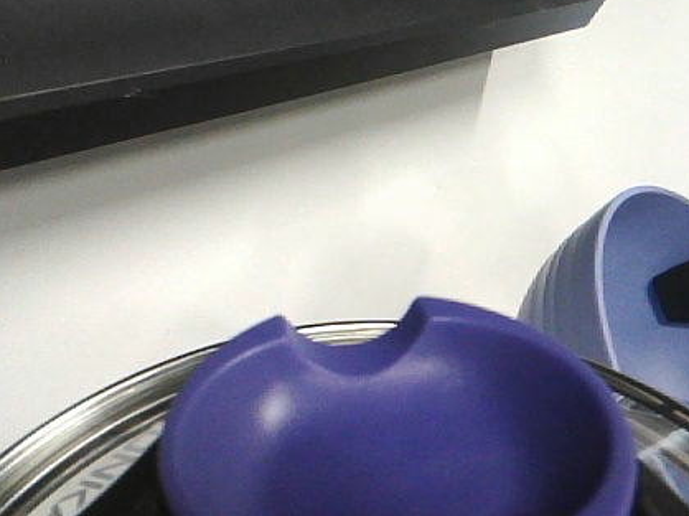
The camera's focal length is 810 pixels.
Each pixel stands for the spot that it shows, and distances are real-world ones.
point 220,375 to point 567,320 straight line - 16 cm
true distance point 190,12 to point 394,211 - 22 cm
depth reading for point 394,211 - 49 cm
